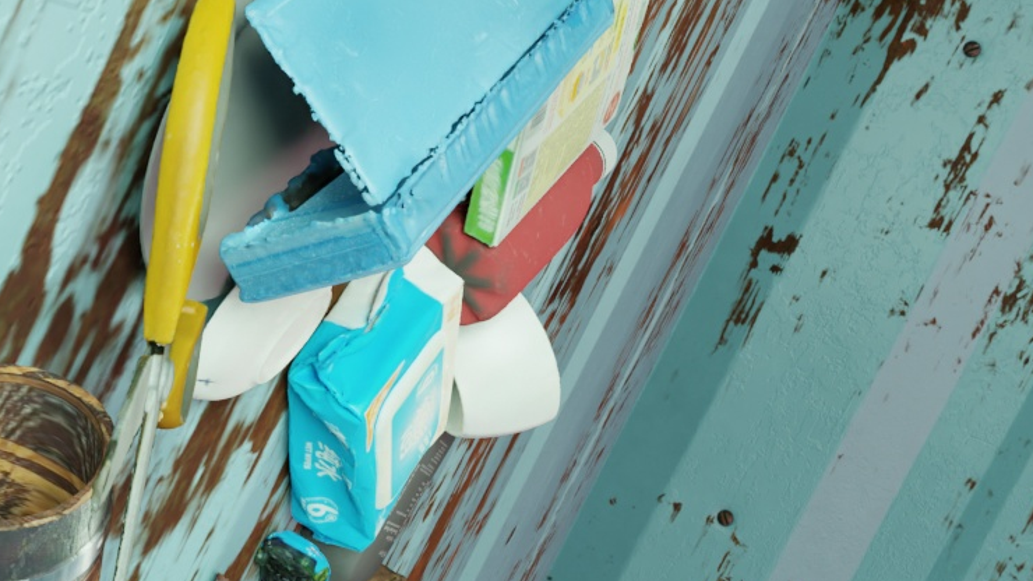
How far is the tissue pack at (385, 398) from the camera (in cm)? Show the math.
Edges: (451, 271), (293, 516)
True size across the view ≈ 17.6 cm
Apparent size = √((451 - 293)² + (516 - 271)²) = 292 px
Focal length ≈ 1280 px
Distance = focal length · true size / apparent size = 1280 · 17.6 / 292 = 77.2 cm
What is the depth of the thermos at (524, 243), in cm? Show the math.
Edges: (426, 247), (615, 150)
True size across the view ≈ 14.4 cm
Apparent size = √((615 - 426)² + (247 - 150)²) = 212 px
Distance = focal length · true size / apparent size = 1280 · 14.4 / 212 = 86.9 cm
